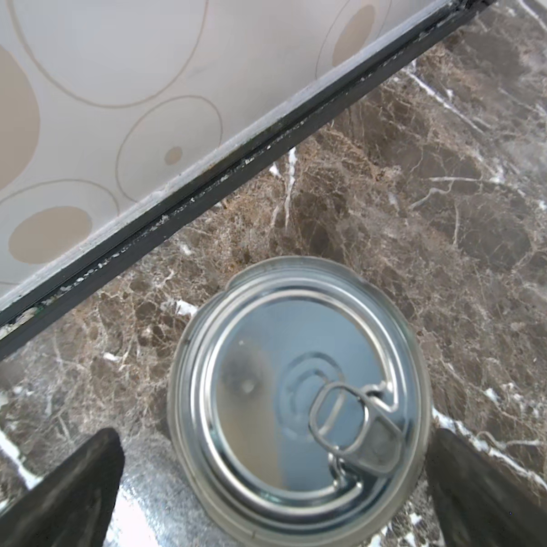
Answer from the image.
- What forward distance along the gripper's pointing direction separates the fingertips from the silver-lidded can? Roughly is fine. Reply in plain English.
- 12 millimetres.
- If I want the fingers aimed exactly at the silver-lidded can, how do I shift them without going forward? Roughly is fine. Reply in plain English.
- That's 10 millimetres right and 6 millimetres up.
